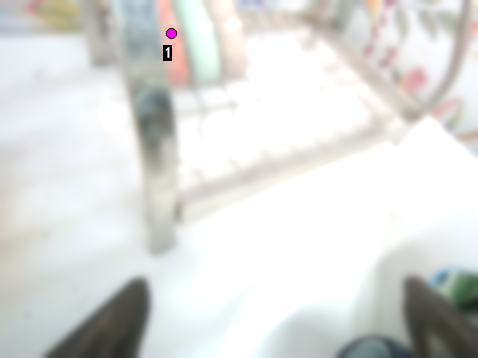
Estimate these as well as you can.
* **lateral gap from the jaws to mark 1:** 10 centimetres to the left
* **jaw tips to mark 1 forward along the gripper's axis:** 22 centimetres
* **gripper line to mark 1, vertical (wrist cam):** 6 centimetres up
